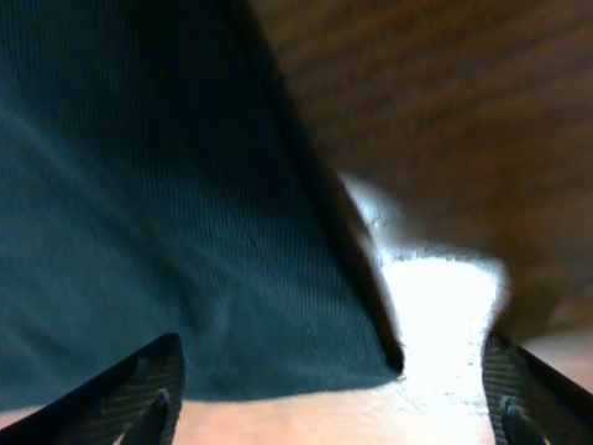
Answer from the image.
### Looking at the image, is the dark fabric near (x=135, y=230) situated on the gripper's left or right?
Left

### Which vertical way does the arm shift, in its camera's picture, to aim straight at the dark fabric near (x=135, y=230)?
Up

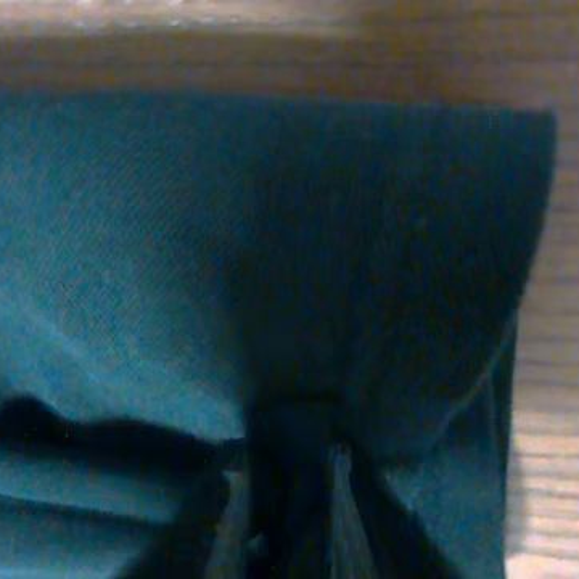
### Looking at the image, is the garment near (x=156, y=259) situated on the gripper's left or right?
Left

### Which vertical way does the arm shift, in its camera's picture, to aim straight at the garment near (x=156, y=259)?
Up

